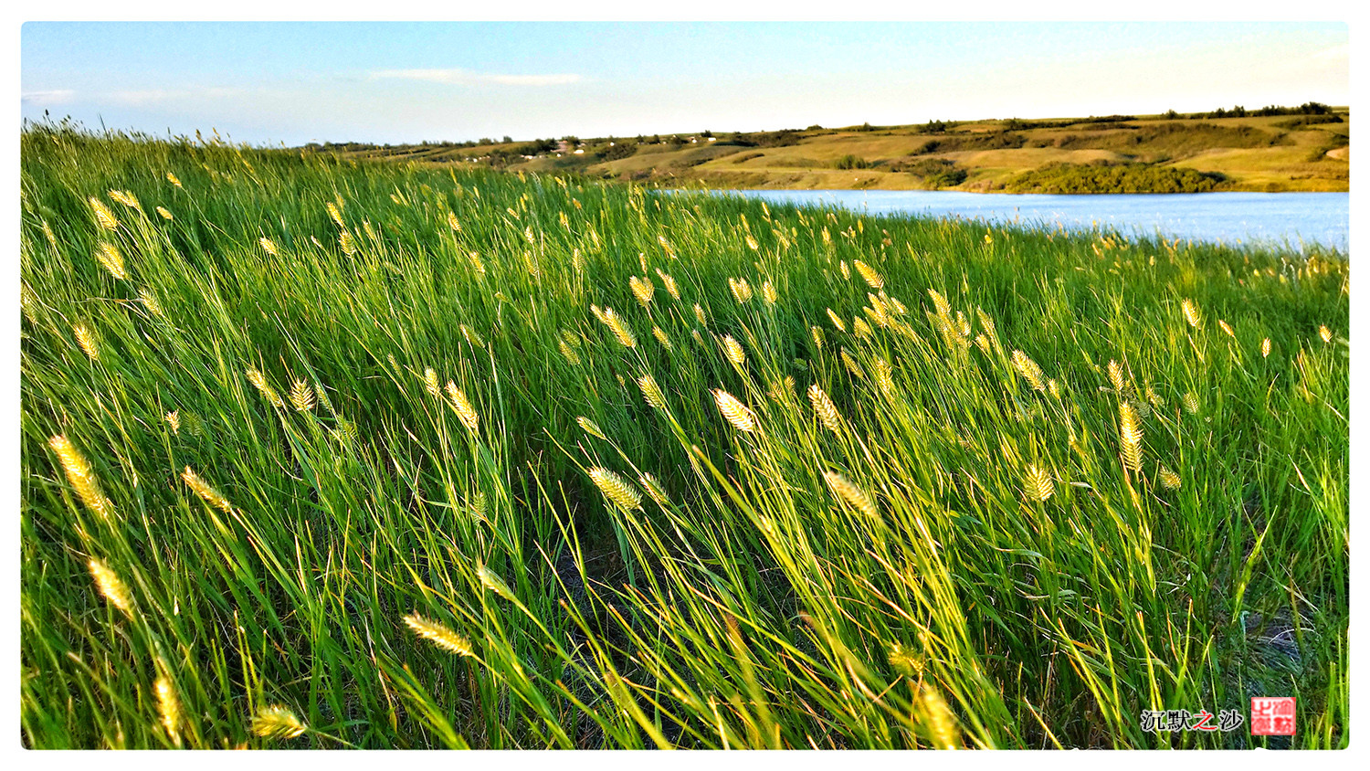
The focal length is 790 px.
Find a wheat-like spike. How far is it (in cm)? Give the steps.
Pixel: (81, 477)
Edge pixels: (55, 437), (109, 518)
Size in pixels = √((109 − 55)² + (518 − 437)²) = 97 px
Physical size ≈ 5.0 cm
Depth = focal length × physical size ÷ size in pixels = 790 × 5.0 ÷ 97 = 40.7 cm
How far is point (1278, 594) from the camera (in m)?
0.542
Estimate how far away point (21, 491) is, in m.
0.576
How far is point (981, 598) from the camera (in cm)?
50.3
